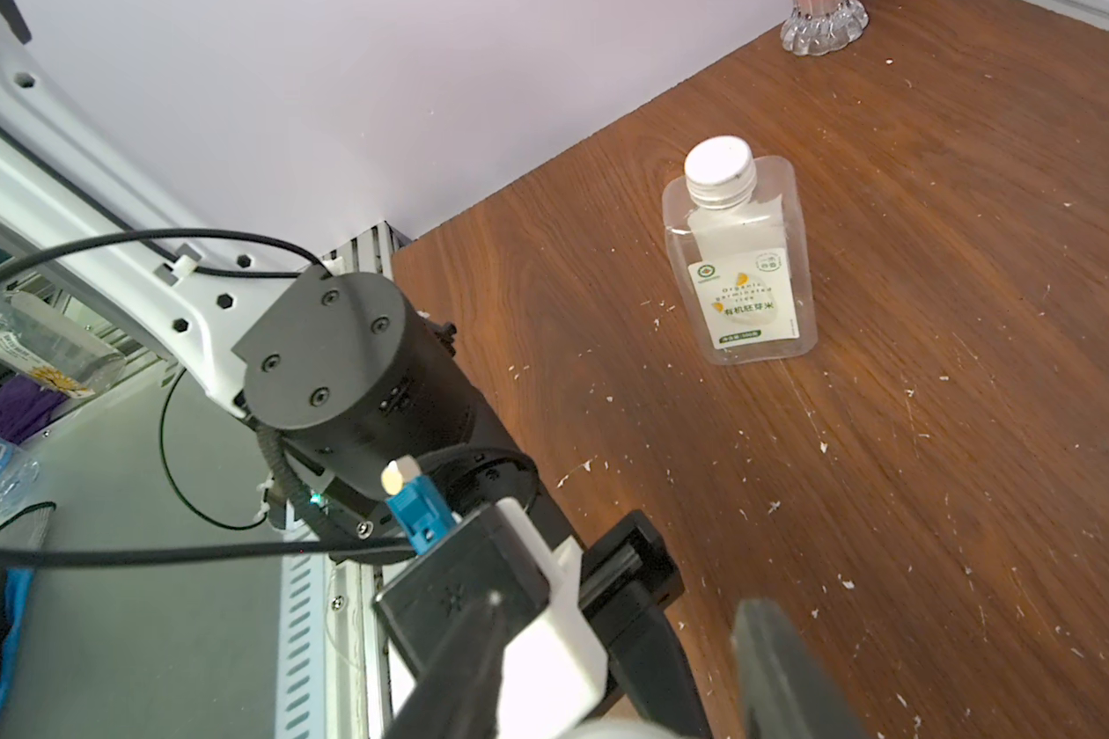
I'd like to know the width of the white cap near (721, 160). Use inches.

1.5

